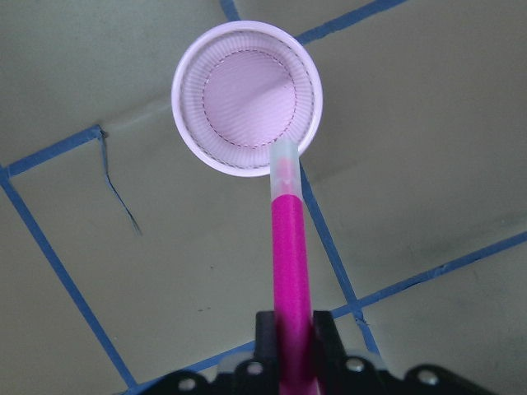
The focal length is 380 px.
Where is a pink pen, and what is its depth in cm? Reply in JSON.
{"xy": [290, 255], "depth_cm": 15.9}
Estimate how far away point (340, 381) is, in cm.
10.7
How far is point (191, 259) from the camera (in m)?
0.36
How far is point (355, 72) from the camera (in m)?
0.32
